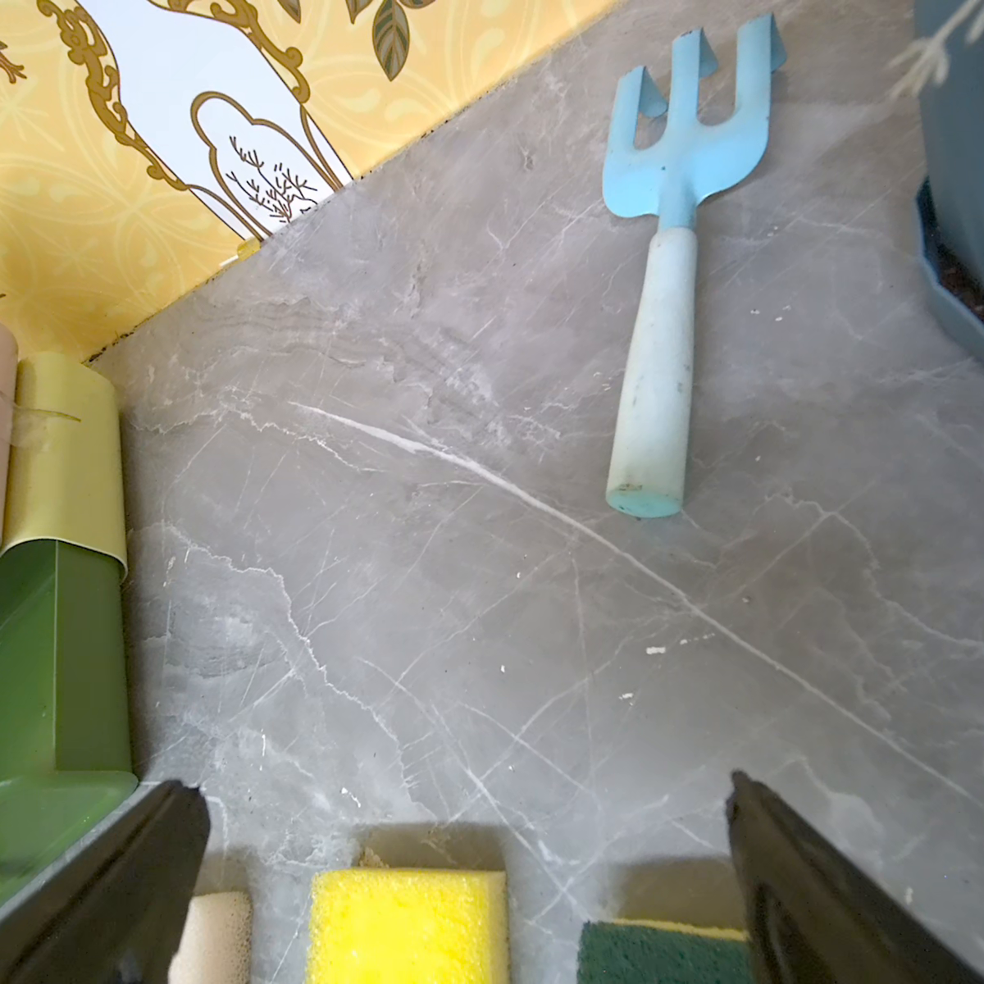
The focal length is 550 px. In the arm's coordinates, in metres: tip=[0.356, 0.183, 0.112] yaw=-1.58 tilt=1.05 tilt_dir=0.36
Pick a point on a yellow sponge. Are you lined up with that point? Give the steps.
Yellow sponge: at (401, 924)
Where the gripper would land, going straight down: (633, 810)
Gap right in the picture ~ -0.077 m
Gap up in the picture ~ -0.032 m
Picture right, in the arm's axes = (cos(yaw), sin(yaw)) = (cos(-1.58), sin(-1.58)) = (-0.009, -1.000)
Picture up, in the arm's axes = (-sin(yaw), cos(yaw)) = (1.000, -0.009)
Move = gap right * picture right + gap up * picture up = -0.077 * (-0.009, -1.000) + (-0.032) * (1.000, -0.009) = (-0.031, 0.077) m
Goal = tip + move = (0.356, 0.183) + (-0.031, 0.077) = (0.325, 0.260) m
Length of the move = sqrt((-0.031)**2 + 0.077**2) = 0.083 m
Lined up (within 0.02 m)? 0.083 >= 0.02, so no
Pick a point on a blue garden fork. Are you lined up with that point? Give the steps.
Blue garden fork: at (658, 179)
Where the gripper would land, going straight down: (633, 810)
Gap right in the picture ~ 0.050 m
Gap up in the picture ~ 0.212 m
Picture right, in the arm's axes = (cos(yaw), sin(yaw)) = (cos(-1.58), sin(-1.58)) = (-0.009, -1.000)
Picture up, in the arm's axes = (-sin(yaw), cos(yaw)) = (1.000, -0.009)
Move = gap right * picture right + gap up * picture up = 0.050 * (-0.009, -1.000) + 0.212 * (1.000, -0.009) = (0.212, -0.052) m
Goal = tip + move = (0.356, 0.183) + (0.212, -0.052) = (0.568, 0.131) m
Length of the move = sqrt(0.212**2 + (-0.052)**2) = 0.218 m
Lined up (within 0.02 m)? 0.218 >= 0.02, so no
